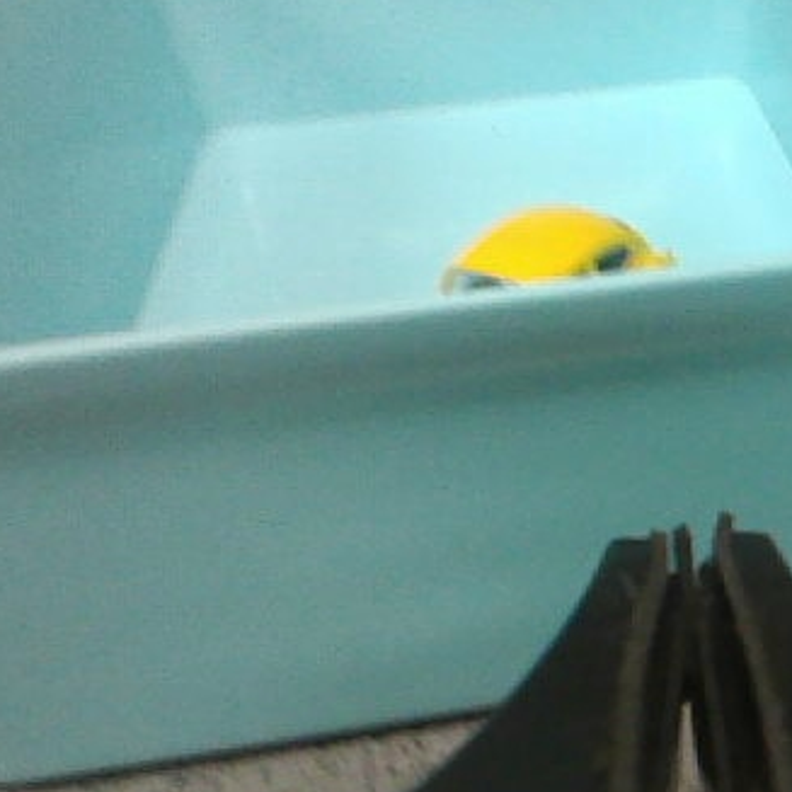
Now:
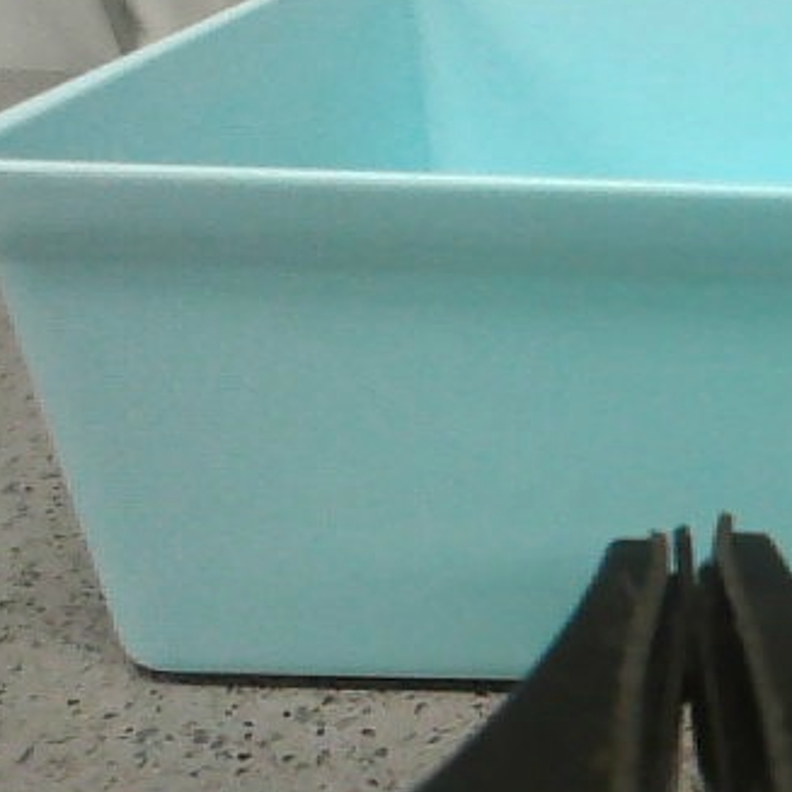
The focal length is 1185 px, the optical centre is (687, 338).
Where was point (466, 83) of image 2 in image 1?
[213, 19]
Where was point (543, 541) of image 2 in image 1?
[351, 628]
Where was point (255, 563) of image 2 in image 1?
[74, 693]
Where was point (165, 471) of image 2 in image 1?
out of view
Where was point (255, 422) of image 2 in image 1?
[38, 589]
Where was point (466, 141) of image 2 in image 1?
[227, 79]
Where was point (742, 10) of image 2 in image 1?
out of view
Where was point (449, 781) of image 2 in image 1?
on the gripper
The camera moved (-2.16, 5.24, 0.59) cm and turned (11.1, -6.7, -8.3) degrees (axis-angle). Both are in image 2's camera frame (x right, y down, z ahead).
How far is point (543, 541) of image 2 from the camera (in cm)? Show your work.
In image 1: (351, 628)
Lens distortion: small
Without the rotation = (351, 628) rotated by (-11.1, 6.7, 8.3) degrees = (424, 828)
Shift in y = 828 − 541 = 287 px
Pixels from centre = 828 − 338 = 490 px
Depth = (focal length × move down − pixels from centre × move ahead) ÷ shift = (1185 × 5.24 − 490 × 0.59) ÷ 287 = (6209.4 − 289.1) ÷ 287 = 5920.3 ÷ 287 = 20.6 cm
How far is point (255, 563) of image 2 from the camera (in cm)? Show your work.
In image 1: (74, 693)
Lens distortion: small
Without the rotation = (74, 693) rotated by (-11.1, 6.7, 8.3) degrees = (143, 845)
Shift in y = 845 − 563 = 282 px
Pixels from centre = 845 − 338 = 507 px
Depth = (focal length × move down − pixels from centre × move ahead) ÷ shift = (1185 × 5.24 − 507 × 0.59) ÷ 282 = (6209.4 − 299.13) ÷ 282 = 5910.27 ÷ 282 = 21.0 cm
